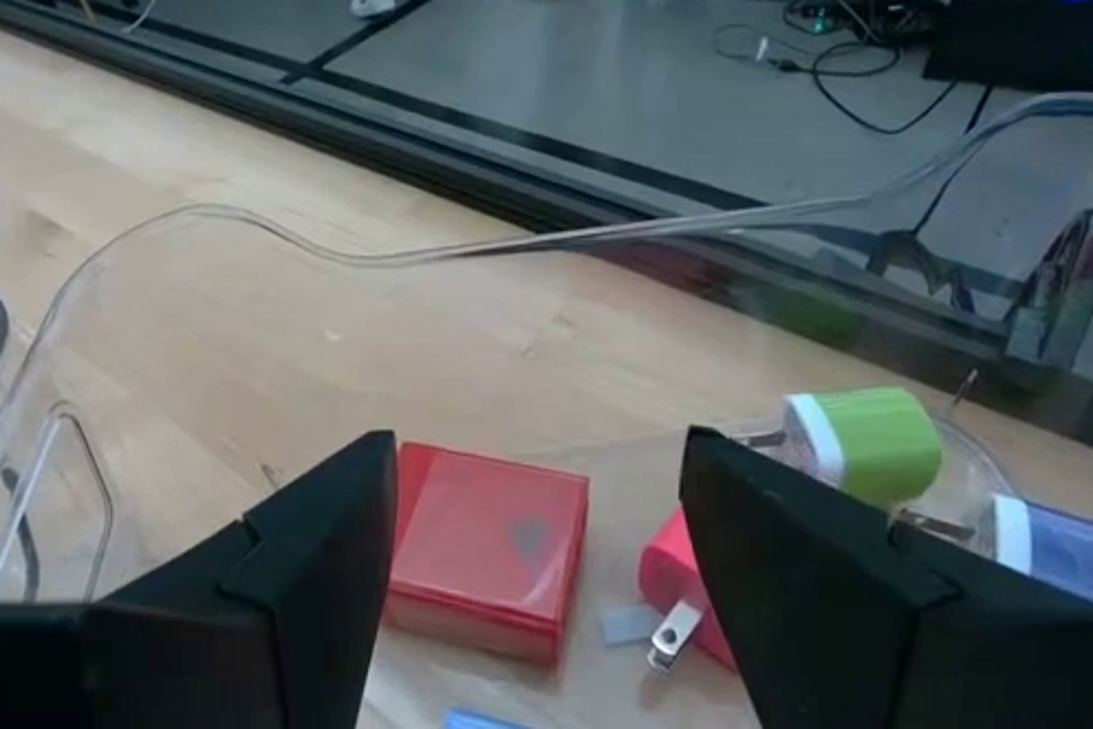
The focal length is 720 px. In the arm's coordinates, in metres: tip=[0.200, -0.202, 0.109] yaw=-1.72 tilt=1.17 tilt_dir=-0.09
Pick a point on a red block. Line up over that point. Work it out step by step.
Red block: at (488, 553)
Going straight down, the gripper lands at: (558, 707)
Gap right in the image: about -0.014 m
Gap up in the image: about 0.028 m
Image right, in the arm's axes = (cos(yaw), sin(yaw)) = (cos(-1.72), sin(-1.72)) = (-0.149, -0.989)
Image up, in the arm's axes = (-sin(yaw), cos(yaw)) = (0.989, -0.149)
Move = gap right * image right + gap up * image up = -0.014 * (-0.149, -0.989) + 0.028 * (0.989, -0.149) = (0.030, 0.010) m
Target = tip + move = (0.200, -0.202) + (0.030, 0.010) = (0.230, -0.192) m
Distance to move = sqrt(0.030^2 + 0.010^2) = 0.032 m
Lined up already (within 0.02 m)? 0.032 >= 0.02, so no
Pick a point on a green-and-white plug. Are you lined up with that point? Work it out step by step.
Green-and-white plug: at (862, 443)
Going straight down, the gripper lands at: (558, 707)
Gap right in the image: about 0.085 m
Gap up in the image: about 0.049 m
Image right, in the arm's axes = (cos(yaw), sin(yaw)) = (cos(-1.72), sin(-1.72)) = (-0.149, -0.989)
Image up, in the arm's axes = (-sin(yaw), cos(yaw)) = (0.989, -0.149)
Move = gap right * image right + gap up * image up = 0.085 * (-0.149, -0.989) + 0.049 * (0.989, -0.149) = (0.036, -0.091) m
Target = tip + move = (0.200, -0.202) + (0.036, -0.091) = (0.236, -0.293) m
Distance to move = sqrt(0.036^2 + (-0.091)^2) = 0.098 m
Lined up (within 0.02 m)? 0.098 >= 0.02, so no
